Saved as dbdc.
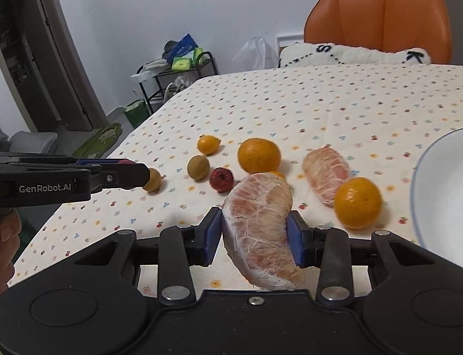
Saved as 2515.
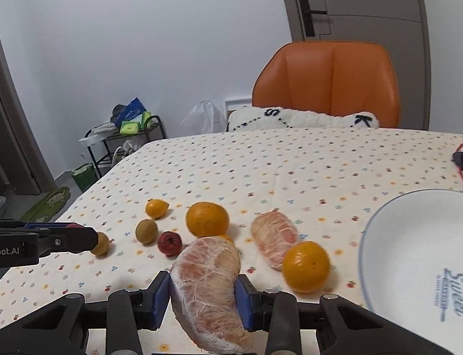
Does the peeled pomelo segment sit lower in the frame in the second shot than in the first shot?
Yes.
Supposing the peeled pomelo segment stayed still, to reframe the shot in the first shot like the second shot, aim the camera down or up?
Up.
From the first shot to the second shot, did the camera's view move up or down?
Up.
